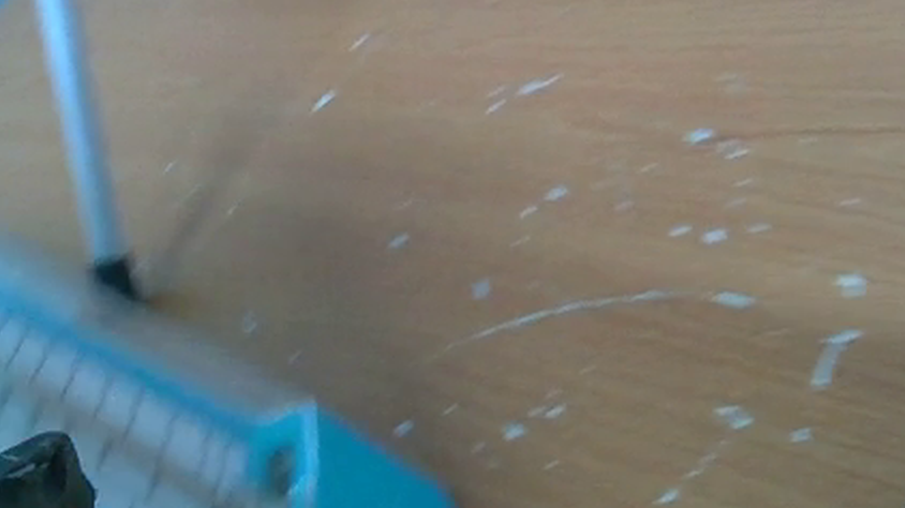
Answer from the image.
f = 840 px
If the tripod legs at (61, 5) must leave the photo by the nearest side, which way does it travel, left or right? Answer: left
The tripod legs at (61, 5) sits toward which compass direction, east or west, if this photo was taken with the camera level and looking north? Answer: west
